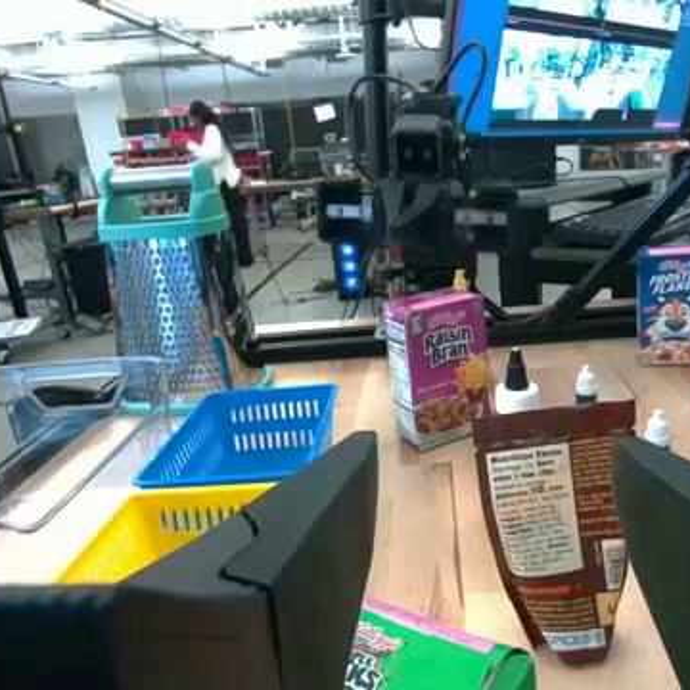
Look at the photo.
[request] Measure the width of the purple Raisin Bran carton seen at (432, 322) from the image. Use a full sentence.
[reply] The purple Raisin Bran carton seen at (432, 322) is roughly 89 millimeters across.
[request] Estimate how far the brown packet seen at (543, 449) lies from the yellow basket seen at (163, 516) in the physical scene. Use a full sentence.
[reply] Measured point to point, the yellow basket seen at (163, 516) and the brown packet seen at (543, 449) are 235 millimeters apart.
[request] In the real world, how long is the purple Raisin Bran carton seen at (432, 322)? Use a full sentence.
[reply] The longest side of the purple Raisin Bran carton seen at (432, 322) is approximately 137 millimeters.
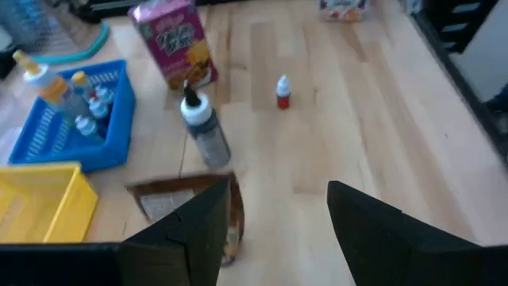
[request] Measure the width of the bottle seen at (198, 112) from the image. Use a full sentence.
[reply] The bottle seen at (198, 112) is roughly 30 millimeters across.
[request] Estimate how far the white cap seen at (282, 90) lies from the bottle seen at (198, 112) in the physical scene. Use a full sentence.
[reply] Measured point to point, the bottle seen at (198, 112) and the white cap seen at (282, 90) are 130 millimeters apart.
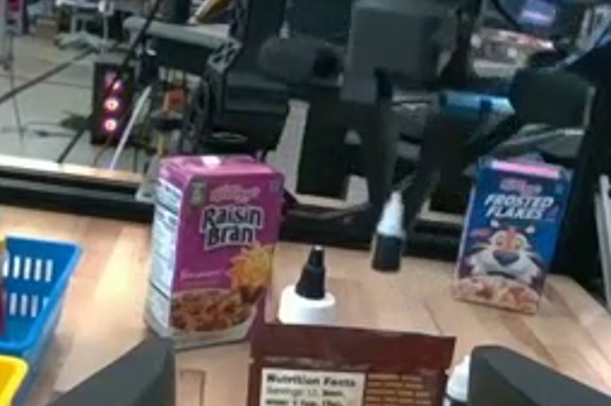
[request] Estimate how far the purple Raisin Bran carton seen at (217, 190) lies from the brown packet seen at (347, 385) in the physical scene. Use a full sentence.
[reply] Measured point to point, the brown packet seen at (347, 385) and the purple Raisin Bran carton seen at (217, 190) are 264 millimeters apart.
